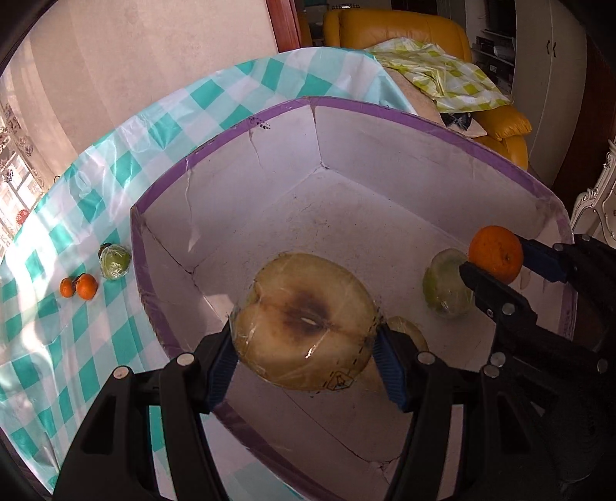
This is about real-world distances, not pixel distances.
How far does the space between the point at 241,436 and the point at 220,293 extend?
0.604 ft

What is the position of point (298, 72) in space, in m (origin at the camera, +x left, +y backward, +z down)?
(0.012, -0.284, -0.275)

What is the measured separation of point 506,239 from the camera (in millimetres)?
98

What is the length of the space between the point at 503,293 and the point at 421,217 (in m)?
0.185

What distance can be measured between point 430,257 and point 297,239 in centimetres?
14.7

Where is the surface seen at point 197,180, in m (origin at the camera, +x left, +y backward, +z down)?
(0.113, -0.219, -0.075)

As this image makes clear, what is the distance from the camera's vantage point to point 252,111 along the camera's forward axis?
0.351 meters

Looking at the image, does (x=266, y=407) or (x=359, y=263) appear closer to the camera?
(x=266, y=407)

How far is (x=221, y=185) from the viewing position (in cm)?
24.4

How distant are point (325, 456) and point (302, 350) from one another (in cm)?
13.7

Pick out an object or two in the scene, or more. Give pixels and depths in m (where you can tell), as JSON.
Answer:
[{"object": "plastic-wrapped half fruit", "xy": [304, 324], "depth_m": 0.092}, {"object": "checked tablecloth", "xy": [50, 347]}]

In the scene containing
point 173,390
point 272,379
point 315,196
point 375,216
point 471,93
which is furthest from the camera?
point 471,93

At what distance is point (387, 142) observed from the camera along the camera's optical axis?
8.84 inches

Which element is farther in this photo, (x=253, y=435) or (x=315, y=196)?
(x=315, y=196)

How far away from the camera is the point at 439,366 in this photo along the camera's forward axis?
67mm

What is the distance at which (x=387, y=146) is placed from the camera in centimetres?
22.8

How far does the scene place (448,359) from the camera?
165 mm

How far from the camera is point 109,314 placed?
0.822 feet
